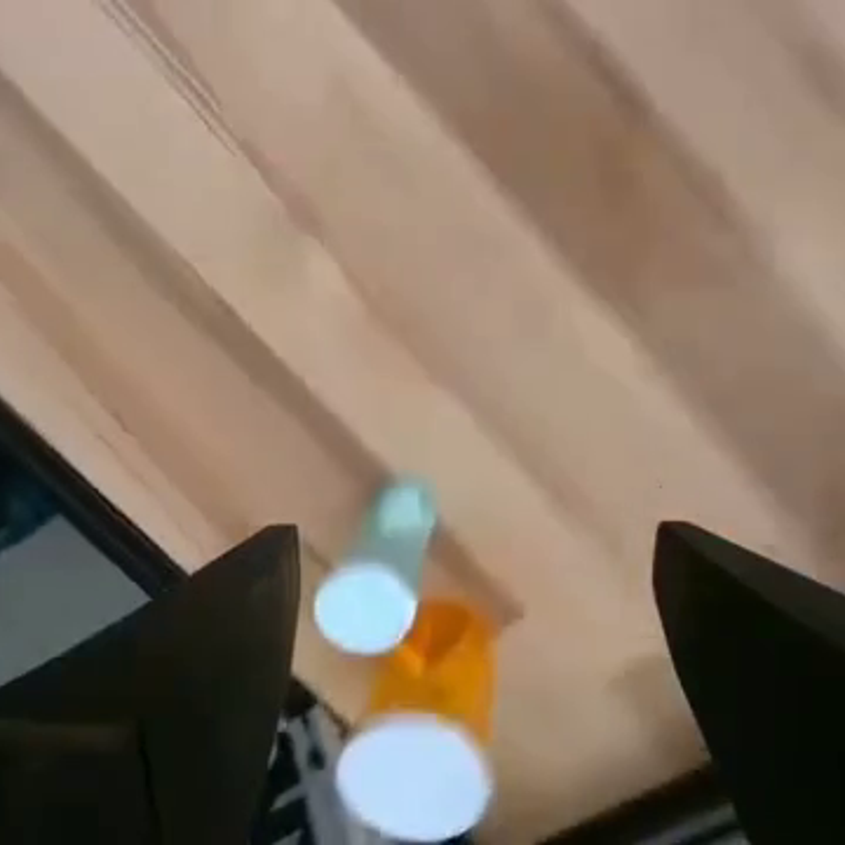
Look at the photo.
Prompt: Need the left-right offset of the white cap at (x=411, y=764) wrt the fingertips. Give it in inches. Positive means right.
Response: -0.5

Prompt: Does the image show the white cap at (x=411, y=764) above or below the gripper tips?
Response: below

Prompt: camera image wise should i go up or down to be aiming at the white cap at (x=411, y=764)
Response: down

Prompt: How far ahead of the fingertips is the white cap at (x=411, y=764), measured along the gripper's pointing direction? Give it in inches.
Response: 3.0

